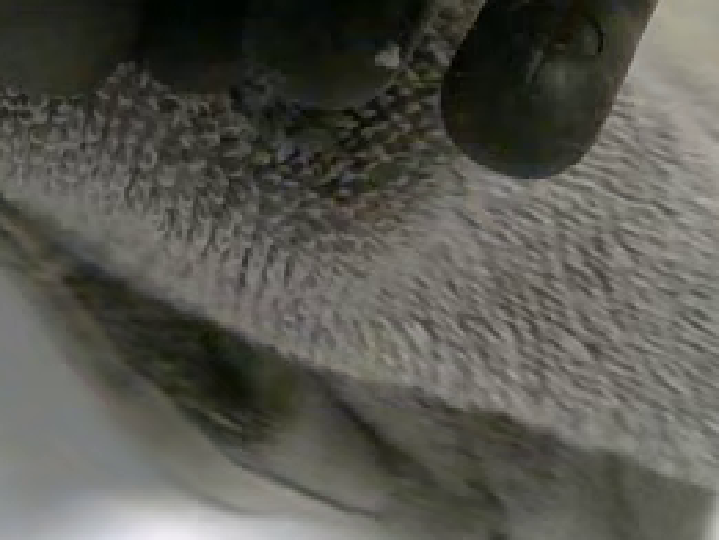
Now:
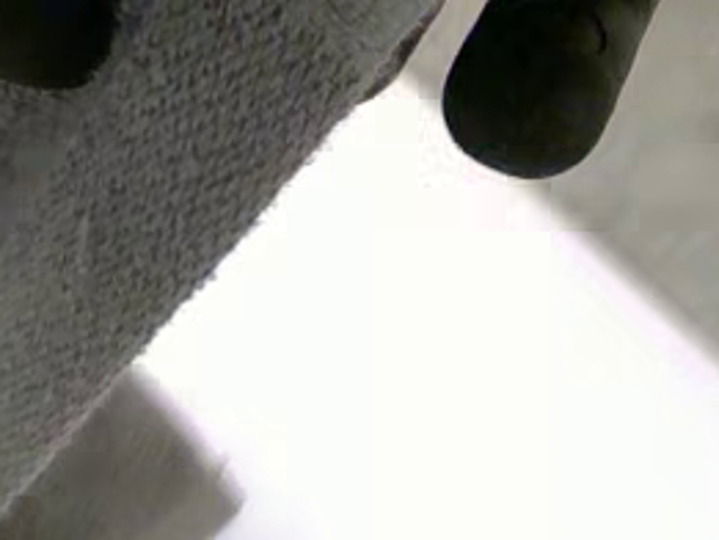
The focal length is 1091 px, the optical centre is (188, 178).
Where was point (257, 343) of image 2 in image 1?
out of view
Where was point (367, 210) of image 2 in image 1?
out of view
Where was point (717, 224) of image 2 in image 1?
out of view
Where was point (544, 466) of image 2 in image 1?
out of view
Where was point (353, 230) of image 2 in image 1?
out of view
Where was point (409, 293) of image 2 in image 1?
out of view
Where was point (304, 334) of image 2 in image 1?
out of view
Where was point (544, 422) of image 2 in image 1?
out of view
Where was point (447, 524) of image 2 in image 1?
out of view
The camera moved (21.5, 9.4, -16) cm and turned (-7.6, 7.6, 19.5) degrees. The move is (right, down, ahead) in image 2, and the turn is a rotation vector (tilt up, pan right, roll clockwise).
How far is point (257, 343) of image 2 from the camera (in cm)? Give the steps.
Same point in image 1: out of view, so can't triangulate
Depth by eye ≈ 47.2 cm
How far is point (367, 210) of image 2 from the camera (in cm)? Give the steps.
Same point in image 1: out of view, so can't triangulate
Depth by eye ≈ 57.9 cm
